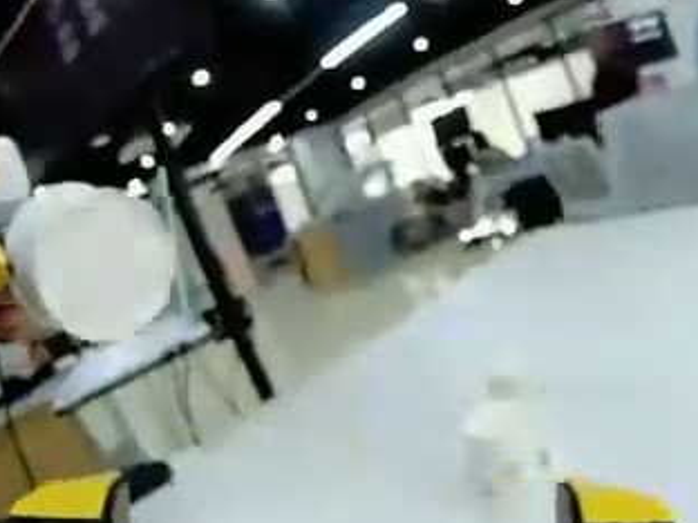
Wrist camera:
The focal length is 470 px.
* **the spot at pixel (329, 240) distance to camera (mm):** 5519
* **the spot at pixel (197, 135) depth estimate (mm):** 5476
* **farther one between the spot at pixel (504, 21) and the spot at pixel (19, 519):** spot at pixel (504, 21)
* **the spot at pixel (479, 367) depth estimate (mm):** 581
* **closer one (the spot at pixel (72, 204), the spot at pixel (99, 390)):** spot at pixel (72, 204)
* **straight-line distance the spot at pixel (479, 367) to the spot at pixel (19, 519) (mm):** 570
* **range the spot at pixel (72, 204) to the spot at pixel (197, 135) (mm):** 5816
